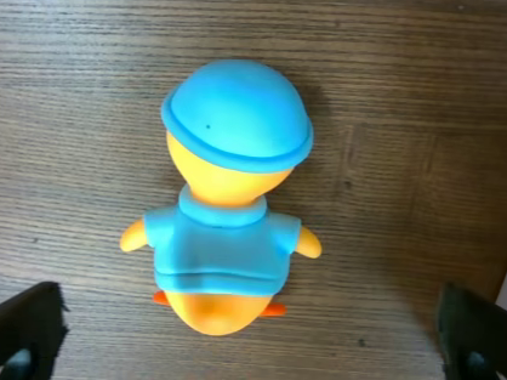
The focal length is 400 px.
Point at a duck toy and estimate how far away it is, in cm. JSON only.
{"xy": [235, 119], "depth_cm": 12.4}
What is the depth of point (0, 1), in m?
0.157
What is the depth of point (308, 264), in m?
0.191
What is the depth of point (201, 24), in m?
0.160
